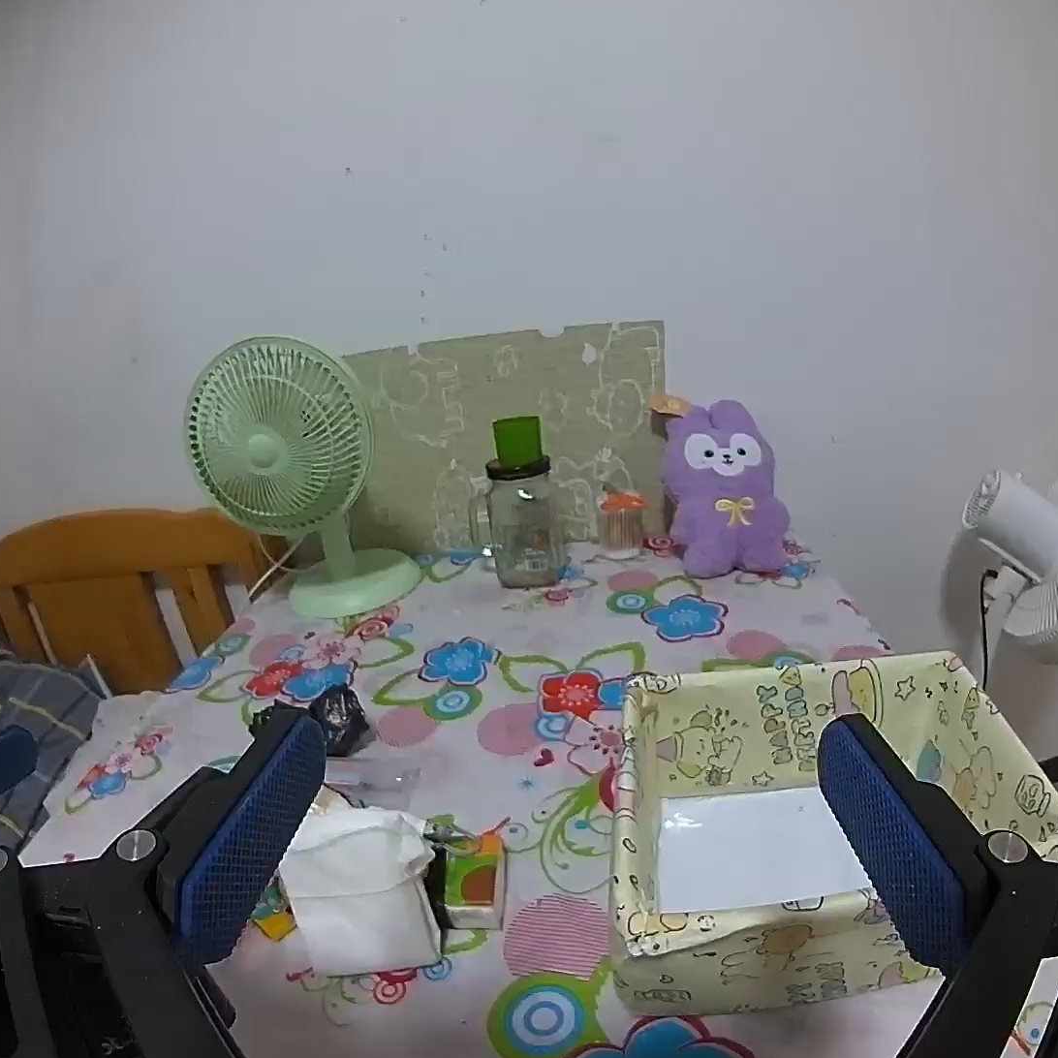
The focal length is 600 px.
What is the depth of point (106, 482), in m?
0.791
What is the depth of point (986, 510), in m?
0.620
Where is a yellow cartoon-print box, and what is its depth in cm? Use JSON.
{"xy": [744, 730], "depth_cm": 31.2}
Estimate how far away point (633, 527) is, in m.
0.718
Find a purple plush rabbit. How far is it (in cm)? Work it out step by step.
Position in the image: (717, 467)
Opposite edges: (673, 499), (773, 482)
Span in pixels = √((773 − 673)² + (499 − 482)²) = 101 px
Actual span ≈ 11.9 cm
Distance = focal length × actual span / span in pixels = 600 × 11.9 / 101 = 70.7 cm
